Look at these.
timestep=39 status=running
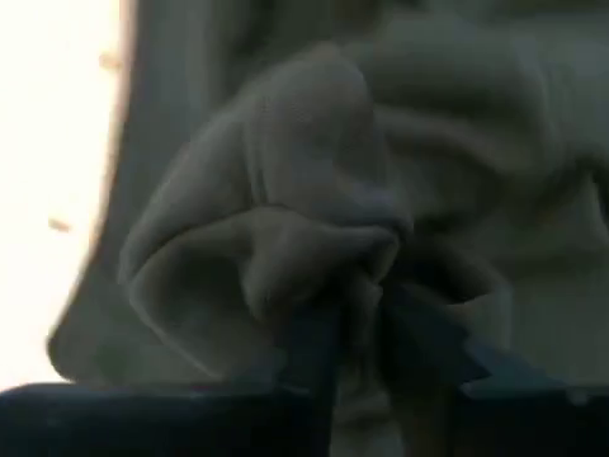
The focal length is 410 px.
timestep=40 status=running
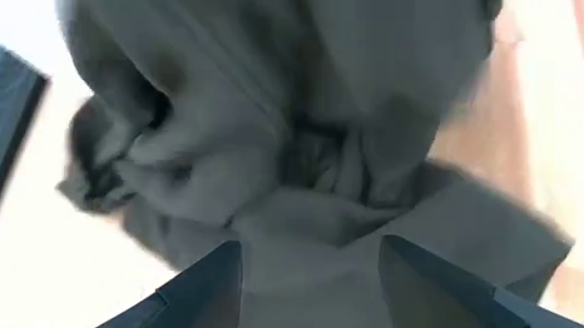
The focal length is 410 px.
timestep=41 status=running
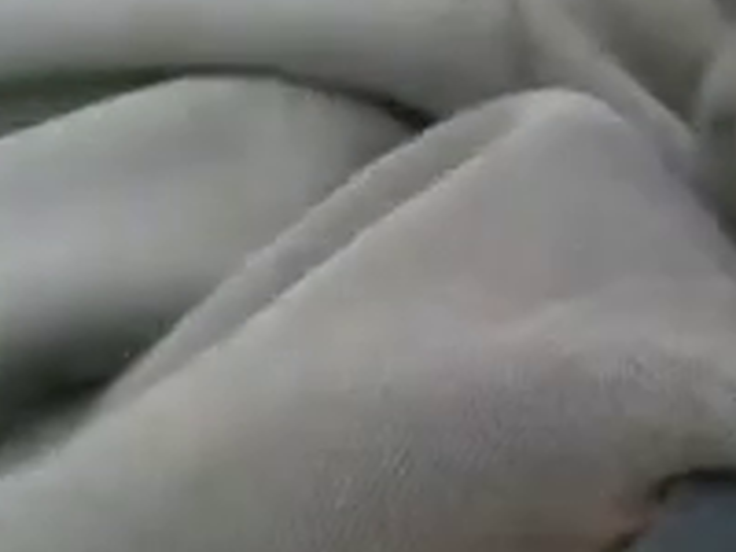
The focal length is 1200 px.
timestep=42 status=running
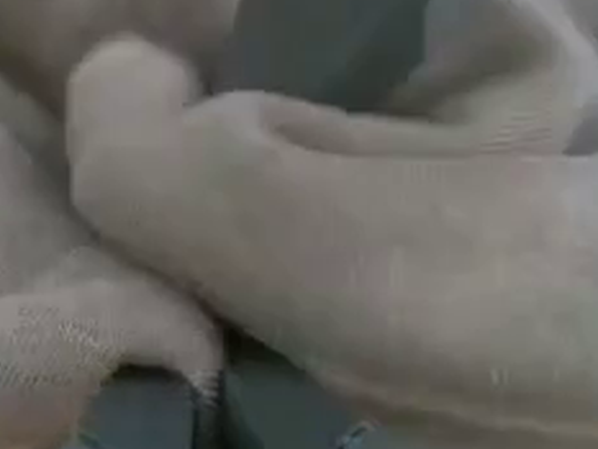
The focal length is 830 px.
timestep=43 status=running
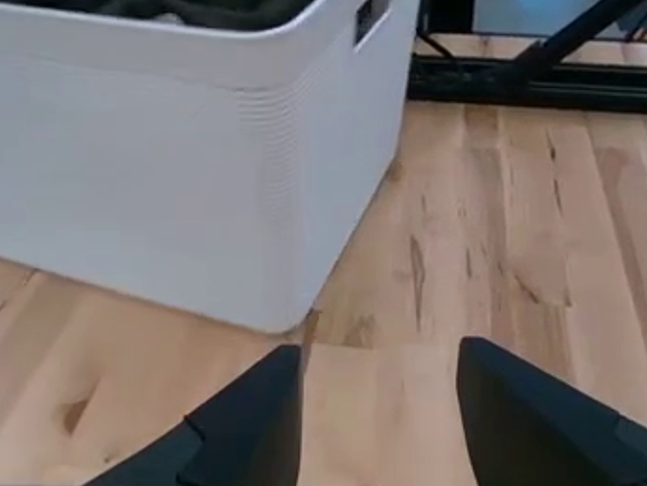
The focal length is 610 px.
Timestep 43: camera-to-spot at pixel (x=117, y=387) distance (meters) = 0.39
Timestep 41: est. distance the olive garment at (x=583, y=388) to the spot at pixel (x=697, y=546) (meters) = 0.02
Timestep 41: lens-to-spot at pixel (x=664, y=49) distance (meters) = 0.14
